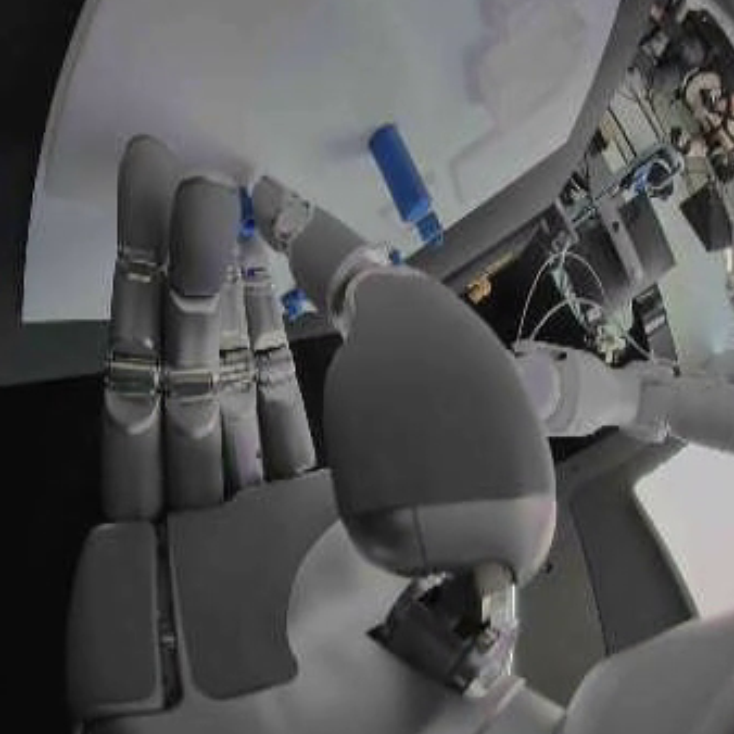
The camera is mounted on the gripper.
Query: What distance separates the spot at <142, 476> from the camera?
Result: It's about 67 mm away.
Query: What margin of depth does the spot at <554, 222> have over the spot at <92, 92>?
Result: Roughly 1194 mm.
Query: Of the spot at <276, 127> and the spot at <450, 242>, which one is farther from the camera?
Result: The spot at <450, 242> is further away.
Query: Pick the nearer of the spot at <248, 155> and the spot at <465, 161>.
Result: The spot at <248, 155> is closest.
